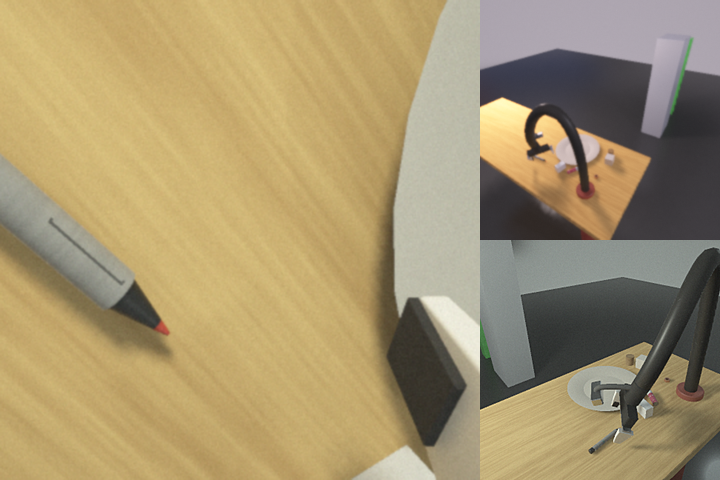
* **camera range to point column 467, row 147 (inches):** 5
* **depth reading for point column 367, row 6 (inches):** 5
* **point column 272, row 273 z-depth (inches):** 6
